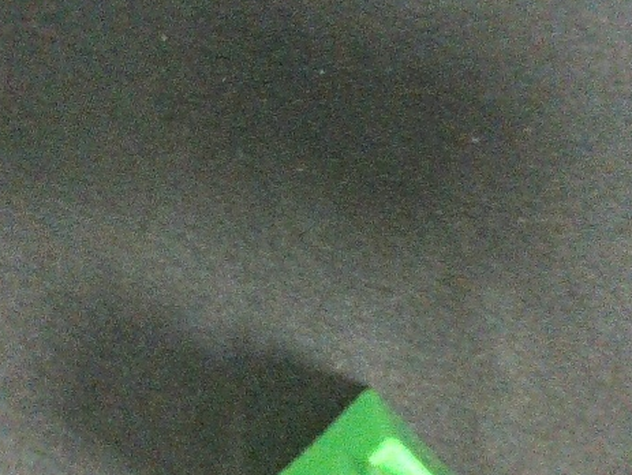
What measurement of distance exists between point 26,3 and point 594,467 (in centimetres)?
13.2

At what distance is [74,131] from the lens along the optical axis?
5.85 inches

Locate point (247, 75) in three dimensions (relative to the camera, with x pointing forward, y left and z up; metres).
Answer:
(0.149, 0.012, 0.029)

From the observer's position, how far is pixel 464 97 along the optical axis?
150mm

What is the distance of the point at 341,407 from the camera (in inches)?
5.96

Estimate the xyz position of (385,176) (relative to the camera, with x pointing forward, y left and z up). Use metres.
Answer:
(0.150, -0.013, 0.011)

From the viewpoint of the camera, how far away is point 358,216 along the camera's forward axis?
0.15 meters

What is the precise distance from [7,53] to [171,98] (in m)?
0.03

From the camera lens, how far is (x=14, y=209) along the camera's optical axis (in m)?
0.15

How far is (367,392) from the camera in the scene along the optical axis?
15.0cm

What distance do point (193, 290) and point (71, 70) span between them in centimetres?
4.5

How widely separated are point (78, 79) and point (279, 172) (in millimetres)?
40

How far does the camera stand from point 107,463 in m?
0.15

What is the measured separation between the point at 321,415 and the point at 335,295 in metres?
0.02

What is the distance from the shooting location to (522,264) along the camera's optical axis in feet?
0.50

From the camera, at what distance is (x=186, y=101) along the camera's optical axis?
14.9 centimetres

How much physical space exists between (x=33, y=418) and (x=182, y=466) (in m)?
0.03

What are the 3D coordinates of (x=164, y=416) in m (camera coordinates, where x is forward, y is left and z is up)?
(0.151, 0.028, -0.033)
